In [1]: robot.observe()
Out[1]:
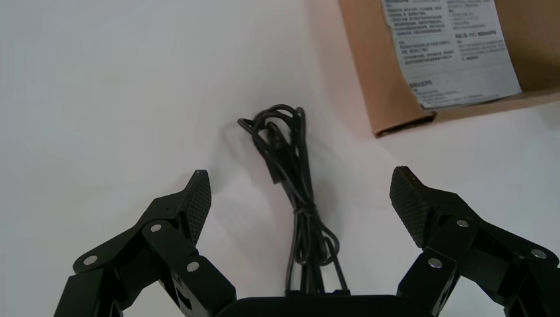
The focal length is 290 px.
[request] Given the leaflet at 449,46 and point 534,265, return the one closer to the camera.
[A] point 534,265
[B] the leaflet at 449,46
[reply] [A]
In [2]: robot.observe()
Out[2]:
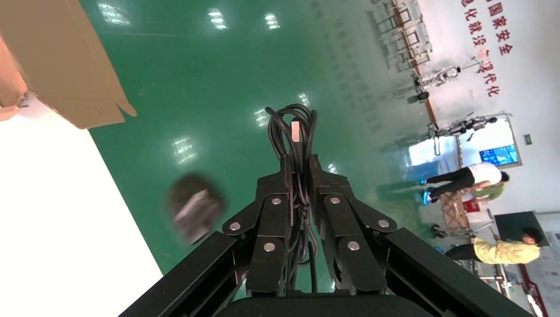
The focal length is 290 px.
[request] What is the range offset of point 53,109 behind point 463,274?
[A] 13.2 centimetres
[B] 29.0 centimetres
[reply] [B]
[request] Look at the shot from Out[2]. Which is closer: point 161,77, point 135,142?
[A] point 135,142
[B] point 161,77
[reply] [A]
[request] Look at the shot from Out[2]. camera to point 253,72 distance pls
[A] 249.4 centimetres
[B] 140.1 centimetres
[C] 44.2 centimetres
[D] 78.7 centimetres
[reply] [D]
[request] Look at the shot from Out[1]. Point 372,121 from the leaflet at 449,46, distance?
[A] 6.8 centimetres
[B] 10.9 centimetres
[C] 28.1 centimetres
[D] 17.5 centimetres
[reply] [B]
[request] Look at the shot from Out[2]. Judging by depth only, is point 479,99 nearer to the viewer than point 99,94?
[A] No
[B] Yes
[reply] [A]
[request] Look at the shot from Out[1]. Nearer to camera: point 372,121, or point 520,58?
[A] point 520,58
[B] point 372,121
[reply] [B]
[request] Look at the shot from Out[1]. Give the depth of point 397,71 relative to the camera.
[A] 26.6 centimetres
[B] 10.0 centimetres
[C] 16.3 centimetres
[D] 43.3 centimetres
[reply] [C]
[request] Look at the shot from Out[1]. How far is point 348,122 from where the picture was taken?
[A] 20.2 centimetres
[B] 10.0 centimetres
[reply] [A]
